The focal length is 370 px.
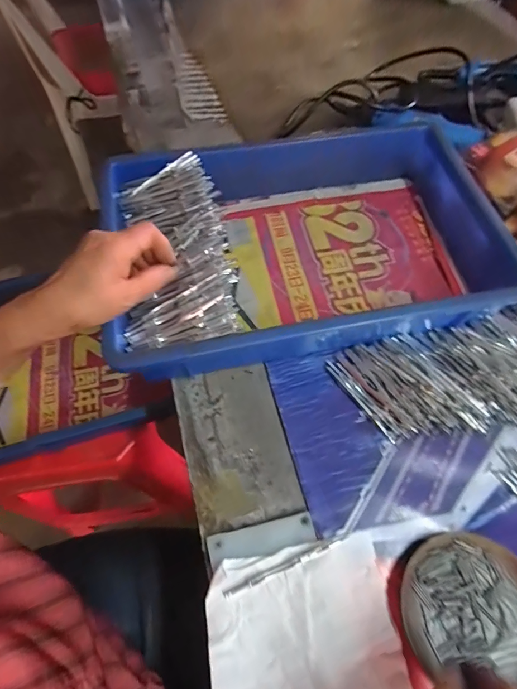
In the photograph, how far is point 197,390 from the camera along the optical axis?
1.294 ft

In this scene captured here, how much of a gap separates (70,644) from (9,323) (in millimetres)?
253

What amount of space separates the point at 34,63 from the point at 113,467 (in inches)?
48.20

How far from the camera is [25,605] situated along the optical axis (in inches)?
10.49

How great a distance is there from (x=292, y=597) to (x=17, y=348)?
12.10 inches

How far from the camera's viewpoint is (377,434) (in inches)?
14.41

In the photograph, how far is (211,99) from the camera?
2.267 feet

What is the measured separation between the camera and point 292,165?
51.5 centimetres

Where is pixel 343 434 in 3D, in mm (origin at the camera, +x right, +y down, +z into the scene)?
(87, 92, 368)

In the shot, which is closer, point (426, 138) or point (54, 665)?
point (54, 665)

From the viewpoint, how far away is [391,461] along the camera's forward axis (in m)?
0.35

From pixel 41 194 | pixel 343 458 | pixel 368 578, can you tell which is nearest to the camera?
pixel 368 578

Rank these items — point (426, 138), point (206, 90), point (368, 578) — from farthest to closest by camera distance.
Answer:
point (206, 90) → point (426, 138) → point (368, 578)

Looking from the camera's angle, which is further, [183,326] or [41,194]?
[41,194]

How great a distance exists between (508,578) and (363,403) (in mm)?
189

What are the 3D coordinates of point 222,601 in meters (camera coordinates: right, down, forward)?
(-0.029, 0.210, 0.290)

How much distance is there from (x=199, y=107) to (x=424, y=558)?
2.440ft

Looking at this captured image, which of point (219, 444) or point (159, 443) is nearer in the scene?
point (219, 444)

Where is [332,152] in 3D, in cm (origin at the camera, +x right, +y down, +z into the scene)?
(10.1, -26.0, 51.0)

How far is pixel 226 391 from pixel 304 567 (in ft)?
0.59

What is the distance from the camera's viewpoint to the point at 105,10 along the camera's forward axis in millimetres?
829

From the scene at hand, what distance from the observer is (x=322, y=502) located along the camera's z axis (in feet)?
1.10

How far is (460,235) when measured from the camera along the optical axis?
0.49 metres
